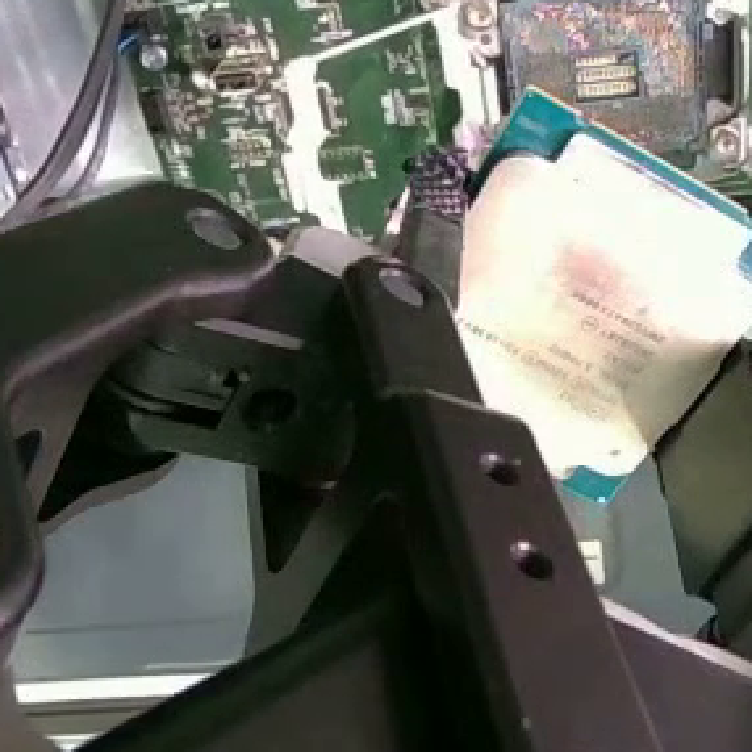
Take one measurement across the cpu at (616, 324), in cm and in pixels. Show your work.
Actual size ≈ 3.9 cm
Endpoints: (464, 234), (710, 380)
Apparent size = sqrt((710 - 464)^2 + (380 - 234)^2) = 286 px
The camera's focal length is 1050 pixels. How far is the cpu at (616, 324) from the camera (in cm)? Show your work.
Distance from the camera = focal length * actual size / apparent size = 1050 * 3.9 / 286 = 14.3 cm
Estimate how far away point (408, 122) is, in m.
0.323
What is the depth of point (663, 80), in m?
0.311
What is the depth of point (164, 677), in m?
0.249
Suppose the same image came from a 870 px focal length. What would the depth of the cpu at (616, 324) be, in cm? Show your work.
Distance from the camera = focal length * actual size / apparent size = 870 * 3.9 / 286 = 11.9 cm
